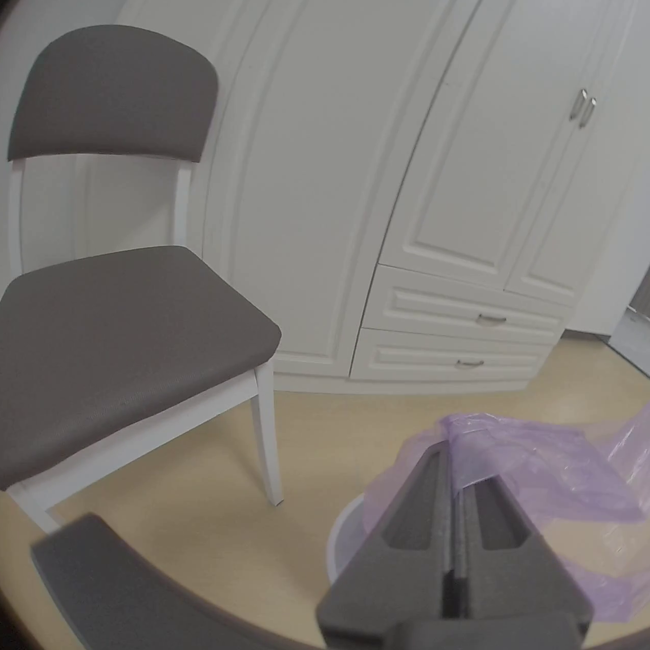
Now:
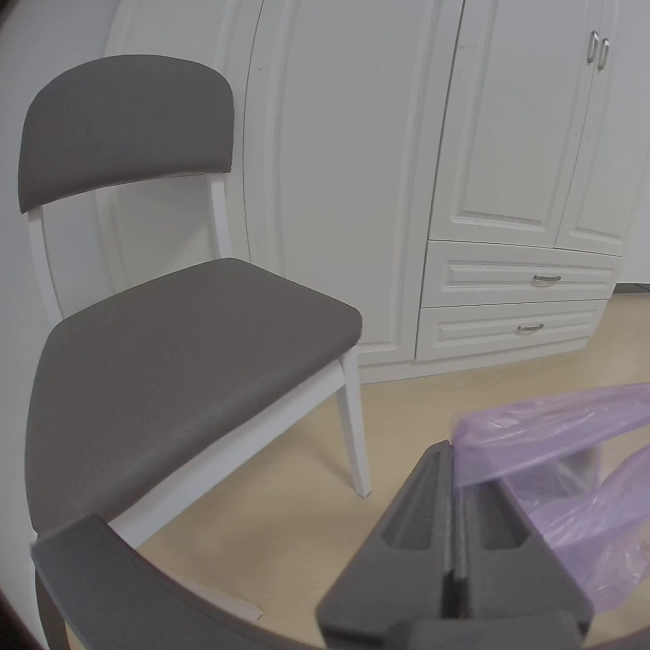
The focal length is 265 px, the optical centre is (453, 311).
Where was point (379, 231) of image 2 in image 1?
[330, 247]
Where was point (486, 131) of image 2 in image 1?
[453, 168]
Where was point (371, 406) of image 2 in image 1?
[298, 416]
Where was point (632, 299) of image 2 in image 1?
[582, 347]
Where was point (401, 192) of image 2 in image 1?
[358, 213]
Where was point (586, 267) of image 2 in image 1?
[534, 313]
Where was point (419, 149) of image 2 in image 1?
[384, 175]
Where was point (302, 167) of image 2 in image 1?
[268, 171]
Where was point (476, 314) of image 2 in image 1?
[416, 342]
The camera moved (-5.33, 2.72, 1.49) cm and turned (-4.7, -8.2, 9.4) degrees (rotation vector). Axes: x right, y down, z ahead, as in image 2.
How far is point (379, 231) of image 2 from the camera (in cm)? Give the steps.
Same point in image 1: (330, 247)
Lens distortion: too large to triangulate
Depth ~ 56.5 cm
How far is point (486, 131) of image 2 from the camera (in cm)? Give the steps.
Same point in image 1: (453, 168)
Lens distortion: too large to triangulate
Depth ~ 53.0 cm
